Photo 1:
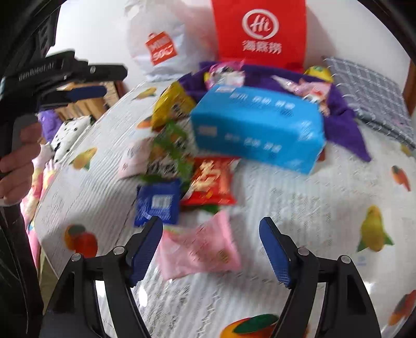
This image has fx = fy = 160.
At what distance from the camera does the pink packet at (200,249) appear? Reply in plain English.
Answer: 4.7 inches or so.
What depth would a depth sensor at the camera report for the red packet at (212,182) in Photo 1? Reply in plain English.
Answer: Close to 6.2 inches.
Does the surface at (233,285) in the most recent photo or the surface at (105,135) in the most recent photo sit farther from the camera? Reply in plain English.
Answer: That would be the surface at (105,135) in the most recent photo.
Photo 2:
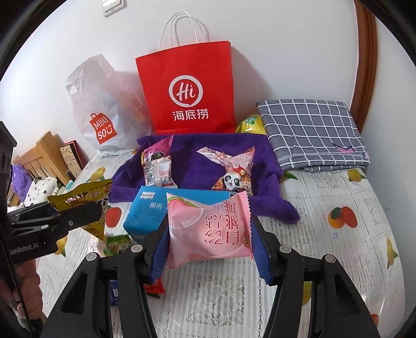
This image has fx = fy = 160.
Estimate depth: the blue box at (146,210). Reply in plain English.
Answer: The camera is 8.7 inches from the blue box at (146,210).
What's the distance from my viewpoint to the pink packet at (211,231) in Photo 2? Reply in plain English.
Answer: Approximately 4.0 inches.
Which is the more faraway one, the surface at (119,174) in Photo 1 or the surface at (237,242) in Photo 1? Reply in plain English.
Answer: That would be the surface at (119,174) in Photo 1.
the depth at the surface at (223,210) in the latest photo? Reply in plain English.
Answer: Approximately 4.2 inches.
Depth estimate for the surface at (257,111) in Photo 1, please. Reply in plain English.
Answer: Looks like 6.2 inches.
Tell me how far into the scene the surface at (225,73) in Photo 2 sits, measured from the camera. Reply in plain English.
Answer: 11.9 inches, roughly.
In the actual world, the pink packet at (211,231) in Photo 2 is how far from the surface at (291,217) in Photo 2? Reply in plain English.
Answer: roughly 7.8 inches
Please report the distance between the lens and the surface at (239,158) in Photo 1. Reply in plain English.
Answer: About 7.3 inches from the camera.
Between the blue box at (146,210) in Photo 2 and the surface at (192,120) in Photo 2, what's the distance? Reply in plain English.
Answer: Close to 10.6 inches.
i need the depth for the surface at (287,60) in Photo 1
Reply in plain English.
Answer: I'd say 11.2 inches.
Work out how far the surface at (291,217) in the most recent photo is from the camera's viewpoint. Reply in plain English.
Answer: Around 9.5 inches.
